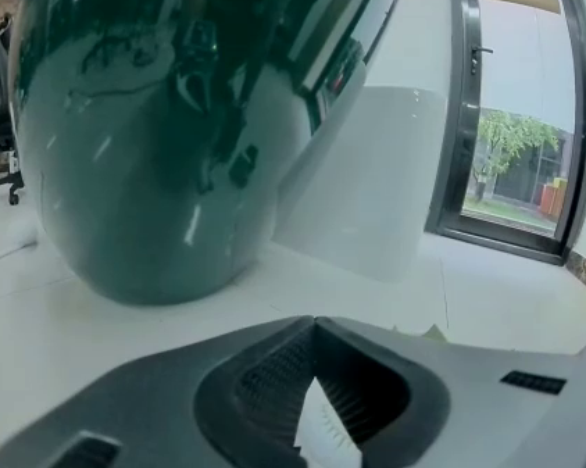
The actual distance between the surface at <447, 28> and the surface at <370, 165> is close to 1470 mm.
The direct distance between the surface at <478, 49> and the surface at <468, 160> works out to 880 mm.
The camera is separated from the surface at <464, 38> by 857 mm.
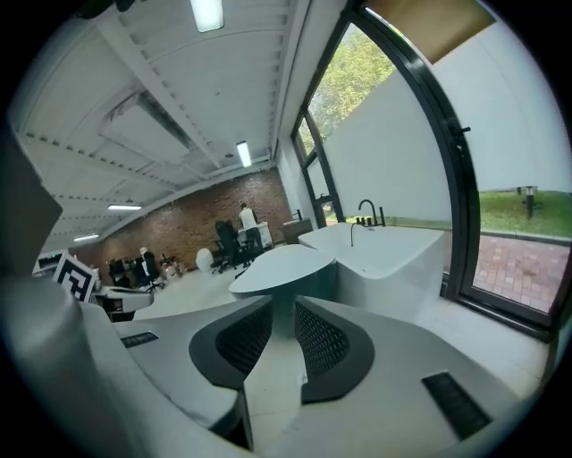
The actual distance between the surface at <217, 217> and the surface at <363, 177> is close to 5263 mm.
The direct distance between the surface at <330, 165> and the surface at <210, 182> works out to 4788 mm.
The camera is separated from the surface at <210, 182> by 5030 mm.
